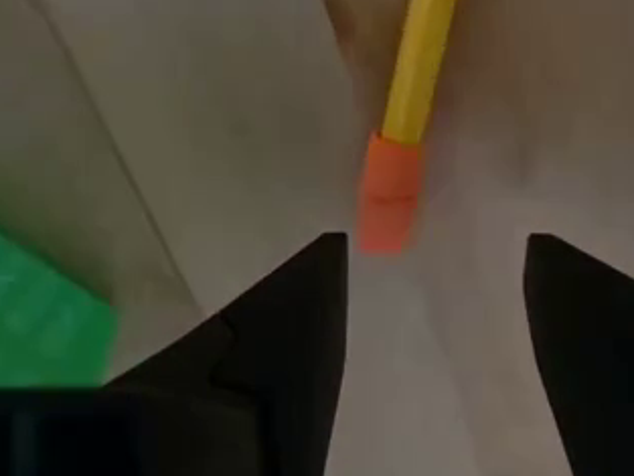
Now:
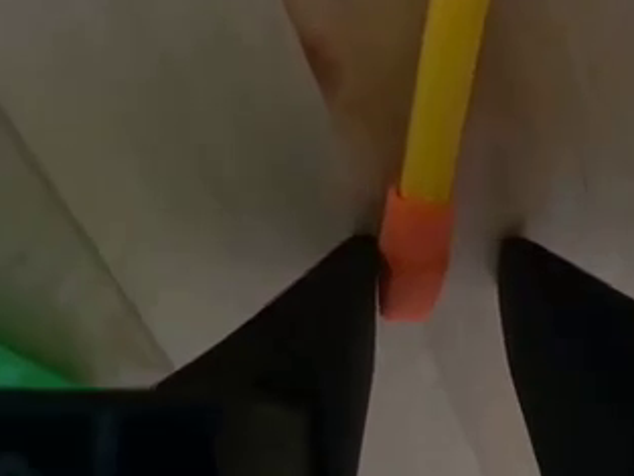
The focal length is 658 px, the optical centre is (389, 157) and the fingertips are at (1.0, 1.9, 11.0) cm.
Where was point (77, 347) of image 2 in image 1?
[106, 264]
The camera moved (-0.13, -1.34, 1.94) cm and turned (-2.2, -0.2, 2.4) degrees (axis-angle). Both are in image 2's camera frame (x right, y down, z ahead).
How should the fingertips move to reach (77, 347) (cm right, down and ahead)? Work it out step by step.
Match in image 1: (106, 264)
Lens distortion: small
Corrected for the turn = (106, 264) rotated by (2.2, 0.2, -2.4) degrees = (115, 250)
Disparity in y = 250 - 347 = -97 px
Pixels from centre = 250 - 157 = 93 px
Depth = (focal length * move down - pixels from centre * move ahead) / disparity = (658 * (-1.34) - 93 * 1.94) / (-97) = (-881.72 - 180.42) / (-97) = -1062.14 / (-97) = 10.9 cm
Right of the camera = (x - centre x) * depth / focal length = (77 - 389) * 10.9 / 658 = -5.2 cm
Down from the camera = (y - centre y) * depth / focal length = (347 - 157) * 10.9 / 658 = 3.1 cm
From the fingertips = (right, down, depth) - fingertips = (-5.2, 3.1, 10.9) - (1.0, 1.9, 11.0) = (-6.2, 1.2, -0.1) cm
Between the fingers? no
